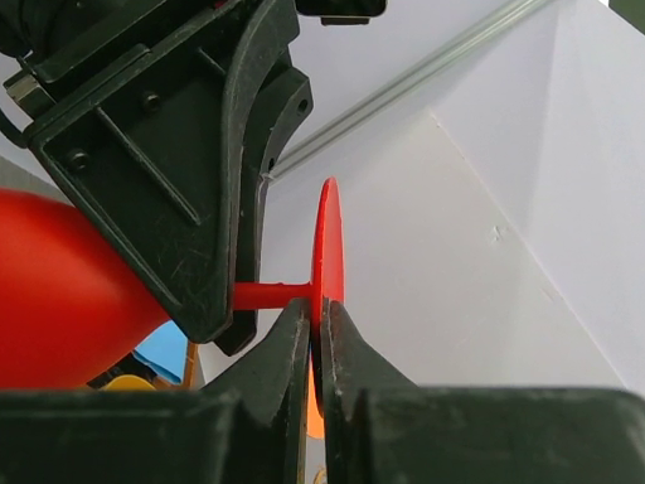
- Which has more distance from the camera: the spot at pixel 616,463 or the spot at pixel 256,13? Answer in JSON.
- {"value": "spot at pixel 256,13"}
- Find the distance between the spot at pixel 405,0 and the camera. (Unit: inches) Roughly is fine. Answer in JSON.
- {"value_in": 33}
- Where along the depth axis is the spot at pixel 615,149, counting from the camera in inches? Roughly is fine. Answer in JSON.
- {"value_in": 29}
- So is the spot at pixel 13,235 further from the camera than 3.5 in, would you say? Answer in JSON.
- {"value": true}
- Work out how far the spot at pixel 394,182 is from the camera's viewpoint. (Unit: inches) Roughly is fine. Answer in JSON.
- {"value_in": 35}
